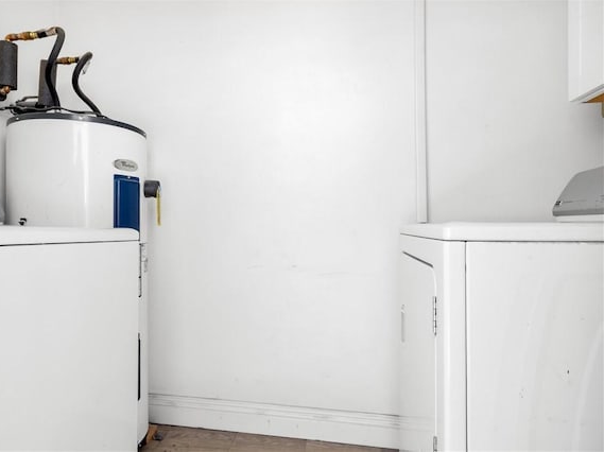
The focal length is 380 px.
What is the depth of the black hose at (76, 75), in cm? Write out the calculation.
Opposite edges: (87, 51), (97, 116)
Physical size ≈ 22.1 cm
Apparent size = √((97 - 87)² + (116 - 51)²) = 66 px
Distance from the camera = focal length · physical size / apparent size = 380 · 22.1 / 66 = 127.2 cm
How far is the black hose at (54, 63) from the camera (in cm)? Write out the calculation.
Opposite edges: (57, 26), (51, 105)
Physical size ≈ 25.5 cm
Apparent size = √((57 - 51)² + (105 - 26)²) = 79 px
Distance from the camera = focal length · physical size / apparent size = 380 · 25.5 / 79 = 122.7 cm
